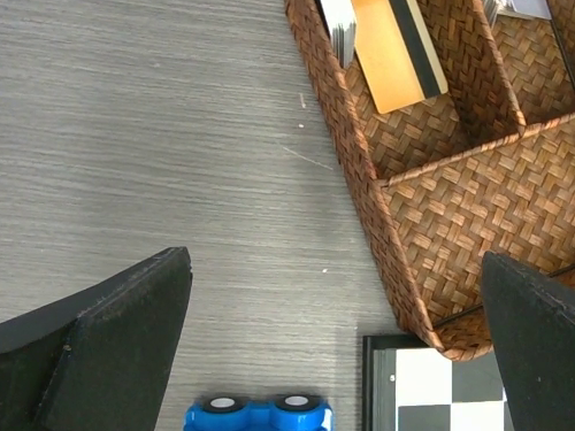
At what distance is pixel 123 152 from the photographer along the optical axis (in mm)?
344

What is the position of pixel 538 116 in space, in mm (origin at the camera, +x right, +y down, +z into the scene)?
(188, -74, 351)

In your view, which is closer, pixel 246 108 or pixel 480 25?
pixel 480 25

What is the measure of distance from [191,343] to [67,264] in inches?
3.77

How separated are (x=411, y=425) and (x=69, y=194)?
26.7 cm

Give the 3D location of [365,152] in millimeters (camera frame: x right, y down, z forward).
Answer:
(44, -35, 272)

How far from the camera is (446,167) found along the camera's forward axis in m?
0.350

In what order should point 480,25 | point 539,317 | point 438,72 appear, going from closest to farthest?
point 539,317 < point 480,25 < point 438,72

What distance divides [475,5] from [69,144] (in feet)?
0.890

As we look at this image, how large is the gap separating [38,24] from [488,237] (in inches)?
13.47

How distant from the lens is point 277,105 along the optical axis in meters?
0.347

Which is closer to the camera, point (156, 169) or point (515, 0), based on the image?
point (515, 0)

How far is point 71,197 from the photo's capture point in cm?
34.3

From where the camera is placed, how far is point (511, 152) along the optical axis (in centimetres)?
35.1

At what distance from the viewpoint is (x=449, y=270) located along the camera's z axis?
34.9 centimetres

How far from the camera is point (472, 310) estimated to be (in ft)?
1.140

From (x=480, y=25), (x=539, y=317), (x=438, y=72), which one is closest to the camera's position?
(x=539, y=317)

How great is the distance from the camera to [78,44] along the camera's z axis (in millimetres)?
343

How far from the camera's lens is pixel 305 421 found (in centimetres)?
31.8

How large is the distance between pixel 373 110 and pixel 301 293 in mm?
138

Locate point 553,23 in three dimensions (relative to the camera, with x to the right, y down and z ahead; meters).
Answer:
(0.200, -0.144, 0.347)

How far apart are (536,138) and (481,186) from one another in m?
0.057
